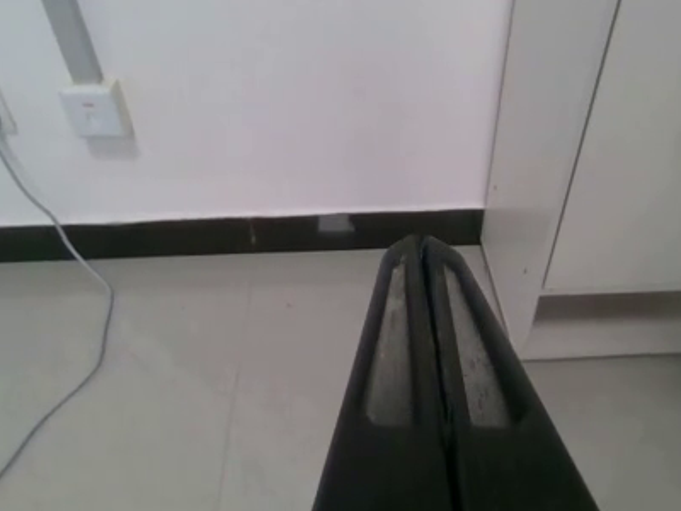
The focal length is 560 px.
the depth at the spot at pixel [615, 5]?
19 in or so.

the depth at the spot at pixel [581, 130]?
22 in or so.

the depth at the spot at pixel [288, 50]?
31 in or so.

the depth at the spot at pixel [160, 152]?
35 in or so.

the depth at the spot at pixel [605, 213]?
24 in or so.

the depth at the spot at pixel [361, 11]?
30 in or so.

